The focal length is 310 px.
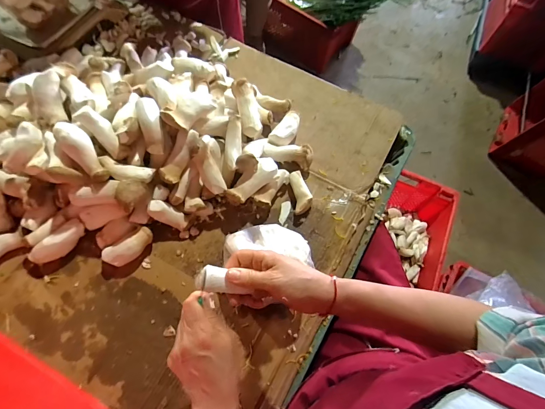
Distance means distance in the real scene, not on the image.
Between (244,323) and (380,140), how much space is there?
477mm

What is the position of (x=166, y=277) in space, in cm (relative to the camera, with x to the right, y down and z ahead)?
(-19.2, 13.3, 56.4)

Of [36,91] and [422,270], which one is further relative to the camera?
[422,270]

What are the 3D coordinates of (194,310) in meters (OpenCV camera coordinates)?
(-0.090, 0.122, 0.356)

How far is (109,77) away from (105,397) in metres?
0.550

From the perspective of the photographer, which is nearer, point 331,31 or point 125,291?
point 125,291

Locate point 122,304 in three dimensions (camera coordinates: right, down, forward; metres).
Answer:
(-0.263, 0.176, 0.544)

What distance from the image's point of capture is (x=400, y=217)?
51.22 inches

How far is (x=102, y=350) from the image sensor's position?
0.515 meters

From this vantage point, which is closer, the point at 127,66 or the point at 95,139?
the point at 95,139

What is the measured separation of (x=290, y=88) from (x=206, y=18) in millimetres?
362

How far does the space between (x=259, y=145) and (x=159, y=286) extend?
1.064 feet

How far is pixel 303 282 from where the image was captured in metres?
0.343

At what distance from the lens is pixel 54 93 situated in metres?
0.532

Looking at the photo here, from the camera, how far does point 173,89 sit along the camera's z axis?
586 millimetres

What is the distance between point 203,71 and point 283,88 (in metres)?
0.214

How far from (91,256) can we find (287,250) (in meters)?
0.371

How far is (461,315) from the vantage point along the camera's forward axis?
0.339 m

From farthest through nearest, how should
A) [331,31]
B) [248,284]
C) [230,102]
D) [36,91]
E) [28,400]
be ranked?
[331,31]
[230,102]
[36,91]
[28,400]
[248,284]

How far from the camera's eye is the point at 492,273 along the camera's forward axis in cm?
152.5

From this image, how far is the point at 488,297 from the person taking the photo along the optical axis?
1.010 meters

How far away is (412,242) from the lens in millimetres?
1258

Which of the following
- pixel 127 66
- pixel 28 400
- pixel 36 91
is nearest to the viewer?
pixel 28 400
